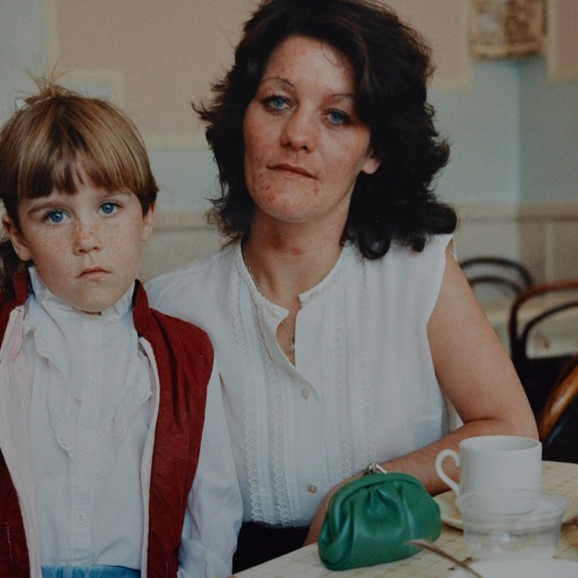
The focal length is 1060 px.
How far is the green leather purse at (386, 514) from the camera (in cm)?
125.1
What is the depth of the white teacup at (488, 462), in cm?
128.4
